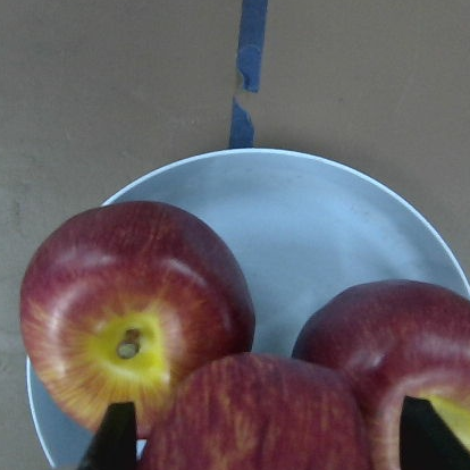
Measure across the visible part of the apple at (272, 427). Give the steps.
True span ~ 5.0 cm
Opposite edges: (153, 427), (363, 427)
Apparent span = 363 - 153 = 210 px
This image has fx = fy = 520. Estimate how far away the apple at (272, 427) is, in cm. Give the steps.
Distance = focal length * true span / apparent span = 520 * 5.0 / 210 = 12.4 cm
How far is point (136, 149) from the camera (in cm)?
21.8
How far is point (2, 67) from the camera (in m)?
0.215
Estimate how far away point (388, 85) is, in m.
0.211
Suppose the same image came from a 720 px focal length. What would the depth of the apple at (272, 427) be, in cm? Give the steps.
Distance = focal length * true span / apparent span = 720 * 5.0 / 210 = 17.1 cm
